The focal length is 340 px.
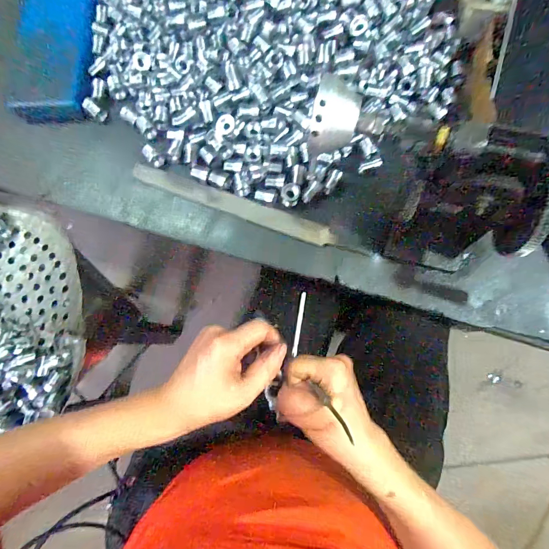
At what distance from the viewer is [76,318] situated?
0.417m

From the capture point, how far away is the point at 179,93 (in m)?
0.428

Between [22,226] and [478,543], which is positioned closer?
[478,543]

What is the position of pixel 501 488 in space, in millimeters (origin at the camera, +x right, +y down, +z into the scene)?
(621, 586, 935)

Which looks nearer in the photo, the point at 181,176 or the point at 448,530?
the point at 448,530

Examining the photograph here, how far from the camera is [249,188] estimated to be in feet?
1.315

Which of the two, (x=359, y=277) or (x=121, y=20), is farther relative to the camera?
(x=121, y=20)

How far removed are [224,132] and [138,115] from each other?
11.7cm

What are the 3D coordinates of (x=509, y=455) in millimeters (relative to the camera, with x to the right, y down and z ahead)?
(639, 492, 930)

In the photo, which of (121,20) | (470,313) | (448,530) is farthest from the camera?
(121,20)

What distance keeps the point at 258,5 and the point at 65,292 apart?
44.0 centimetres

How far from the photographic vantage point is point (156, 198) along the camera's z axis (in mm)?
420

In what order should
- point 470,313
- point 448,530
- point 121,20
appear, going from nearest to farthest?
point 448,530
point 470,313
point 121,20

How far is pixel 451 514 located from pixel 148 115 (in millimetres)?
532

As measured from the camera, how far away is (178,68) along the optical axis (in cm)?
43.5

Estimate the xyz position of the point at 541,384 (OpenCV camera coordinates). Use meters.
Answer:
(0.692, 0.285, 0.886)

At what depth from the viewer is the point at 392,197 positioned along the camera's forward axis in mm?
398

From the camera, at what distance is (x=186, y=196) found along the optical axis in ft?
1.364

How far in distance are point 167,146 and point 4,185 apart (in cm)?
24.9

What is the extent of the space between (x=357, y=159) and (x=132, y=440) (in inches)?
14.53

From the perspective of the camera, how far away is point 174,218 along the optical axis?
0.416 metres

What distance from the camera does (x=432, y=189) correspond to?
390mm

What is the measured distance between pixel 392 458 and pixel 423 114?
0.378 m
